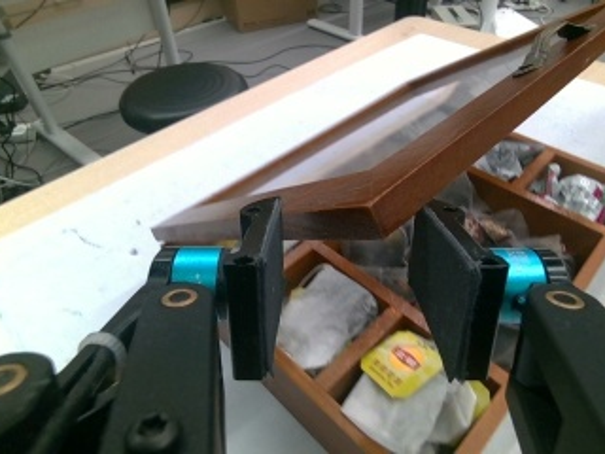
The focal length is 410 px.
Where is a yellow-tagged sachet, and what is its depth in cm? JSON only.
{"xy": [399, 362], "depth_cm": 18.7}
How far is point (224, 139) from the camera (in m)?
0.422
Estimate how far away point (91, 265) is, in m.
0.302
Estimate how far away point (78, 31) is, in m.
1.537
